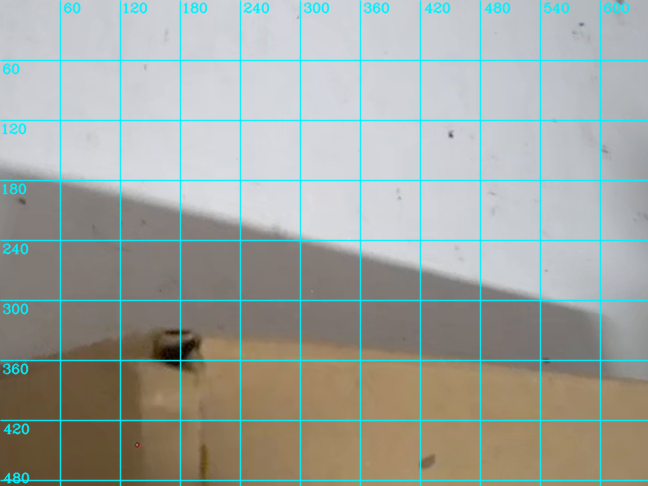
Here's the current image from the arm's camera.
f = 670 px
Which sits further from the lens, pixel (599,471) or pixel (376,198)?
pixel (376,198)

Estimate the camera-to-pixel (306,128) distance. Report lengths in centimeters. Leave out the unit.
19.5

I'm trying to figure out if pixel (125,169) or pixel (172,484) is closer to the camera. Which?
pixel (172,484)

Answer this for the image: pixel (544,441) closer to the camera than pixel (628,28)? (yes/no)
Yes.

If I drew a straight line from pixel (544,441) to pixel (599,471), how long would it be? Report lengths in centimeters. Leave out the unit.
2.4

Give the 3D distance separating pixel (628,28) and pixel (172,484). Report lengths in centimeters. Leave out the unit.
44.5

